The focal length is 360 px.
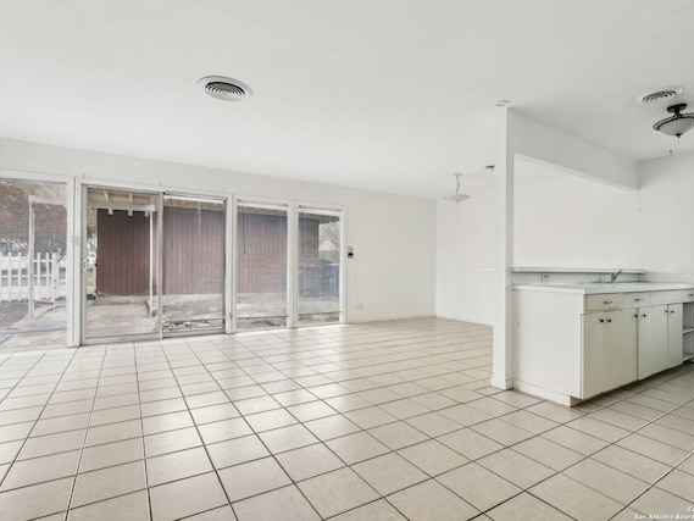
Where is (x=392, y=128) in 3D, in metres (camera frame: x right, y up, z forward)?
(0.48, 1.41, 3.88)

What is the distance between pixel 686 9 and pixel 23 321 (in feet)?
22.6

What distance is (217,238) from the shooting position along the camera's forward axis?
578 centimetres

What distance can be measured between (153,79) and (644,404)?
15.8 feet

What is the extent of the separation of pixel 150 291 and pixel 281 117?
11.1ft

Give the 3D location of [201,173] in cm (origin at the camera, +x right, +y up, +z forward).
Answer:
(-221, 132, 555)

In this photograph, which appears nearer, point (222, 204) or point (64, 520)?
point (64, 520)

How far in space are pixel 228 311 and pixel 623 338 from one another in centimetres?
504

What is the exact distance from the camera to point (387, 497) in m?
1.78

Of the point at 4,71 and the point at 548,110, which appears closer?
the point at 4,71

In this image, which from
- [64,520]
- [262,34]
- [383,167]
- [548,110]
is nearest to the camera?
[64,520]

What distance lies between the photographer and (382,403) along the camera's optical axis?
2.97 meters

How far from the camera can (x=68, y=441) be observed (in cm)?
232

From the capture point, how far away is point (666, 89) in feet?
9.59

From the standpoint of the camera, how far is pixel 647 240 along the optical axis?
472 centimetres

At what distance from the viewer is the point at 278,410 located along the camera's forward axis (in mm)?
2823

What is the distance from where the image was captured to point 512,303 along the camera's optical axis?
3.38 meters

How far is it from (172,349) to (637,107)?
572cm

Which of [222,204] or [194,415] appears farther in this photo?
[222,204]

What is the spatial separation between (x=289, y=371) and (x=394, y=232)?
4.29 metres

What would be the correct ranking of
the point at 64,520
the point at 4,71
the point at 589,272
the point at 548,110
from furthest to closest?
the point at 589,272 > the point at 548,110 > the point at 4,71 > the point at 64,520

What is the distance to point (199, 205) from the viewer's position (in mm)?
5652

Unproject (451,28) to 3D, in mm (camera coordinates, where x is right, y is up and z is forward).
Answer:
(646, 1427, 2233)
